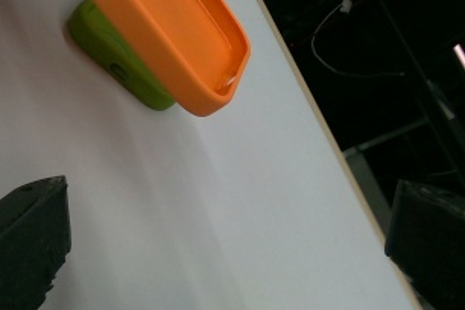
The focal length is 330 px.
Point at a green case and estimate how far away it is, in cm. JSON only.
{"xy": [94, 34], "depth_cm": 17.6}
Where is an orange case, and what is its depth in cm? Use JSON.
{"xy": [170, 15], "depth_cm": 13.3}
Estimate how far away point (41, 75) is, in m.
0.157
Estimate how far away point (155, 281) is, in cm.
15.4
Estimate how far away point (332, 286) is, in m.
0.266
